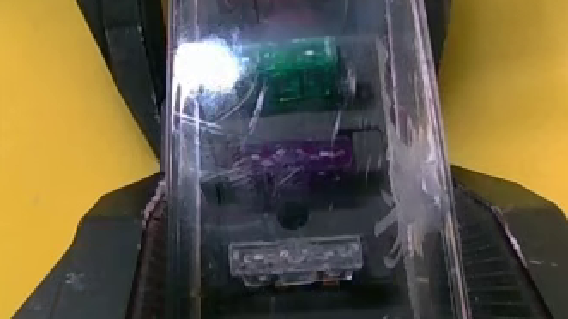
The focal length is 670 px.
**Question:** How far off is the small fuses from whoever took this picture?
Options: 16.8 centimeters | 4.3 centimeters | 2.2 centimeters | 8.5 centimeters
**Answer:** 8.5 centimeters

**Question:** How long is the small fuses in reality? Measure in cm.
**Answer:** 1.7 centimeters

